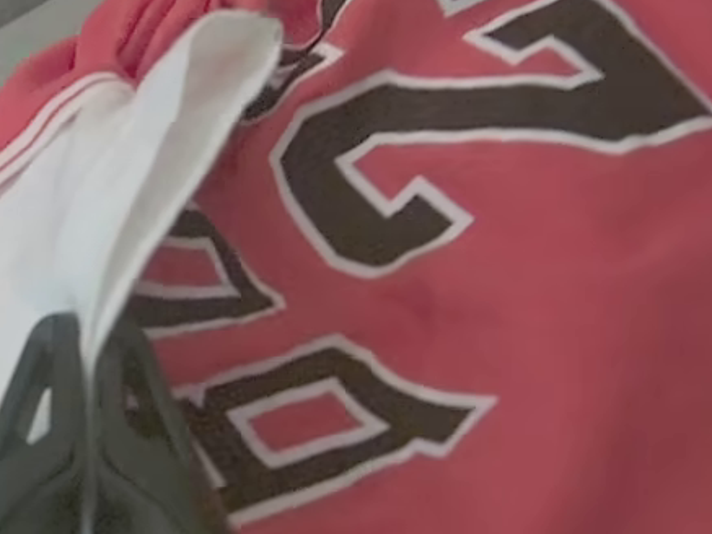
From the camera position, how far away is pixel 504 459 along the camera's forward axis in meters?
0.12

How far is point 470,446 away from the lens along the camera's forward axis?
0.12 metres

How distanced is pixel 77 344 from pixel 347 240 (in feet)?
0.22

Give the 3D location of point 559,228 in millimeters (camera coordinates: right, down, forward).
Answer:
(31, -6, 145)

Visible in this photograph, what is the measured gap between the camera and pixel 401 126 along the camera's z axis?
162mm

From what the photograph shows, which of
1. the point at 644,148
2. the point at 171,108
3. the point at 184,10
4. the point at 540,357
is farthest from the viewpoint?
the point at 184,10

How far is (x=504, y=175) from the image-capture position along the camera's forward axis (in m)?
0.15

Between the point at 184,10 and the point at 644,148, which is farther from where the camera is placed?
the point at 184,10

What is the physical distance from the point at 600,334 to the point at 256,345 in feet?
0.16

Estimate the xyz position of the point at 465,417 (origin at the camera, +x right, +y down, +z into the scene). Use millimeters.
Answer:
(15, 22, 126)

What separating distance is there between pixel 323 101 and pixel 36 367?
9.2cm

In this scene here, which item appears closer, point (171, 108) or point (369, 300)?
point (171, 108)

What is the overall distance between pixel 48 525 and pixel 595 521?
0.07m

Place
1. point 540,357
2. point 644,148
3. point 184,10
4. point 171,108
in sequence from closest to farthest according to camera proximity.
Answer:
point 171,108
point 540,357
point 644,148
point 184,10

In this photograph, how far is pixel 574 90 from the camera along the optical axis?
0.542 feet

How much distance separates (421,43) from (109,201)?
3.54 inches

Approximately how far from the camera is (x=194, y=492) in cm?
7.5

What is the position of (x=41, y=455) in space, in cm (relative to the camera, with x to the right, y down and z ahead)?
(-3.0, 1.9, 7.5)

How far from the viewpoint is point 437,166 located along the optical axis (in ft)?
0.51

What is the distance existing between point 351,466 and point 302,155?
0.06 metres

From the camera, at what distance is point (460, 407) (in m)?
0.13

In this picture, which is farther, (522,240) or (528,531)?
(522,240)

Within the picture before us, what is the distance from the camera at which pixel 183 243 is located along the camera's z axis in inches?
5.47
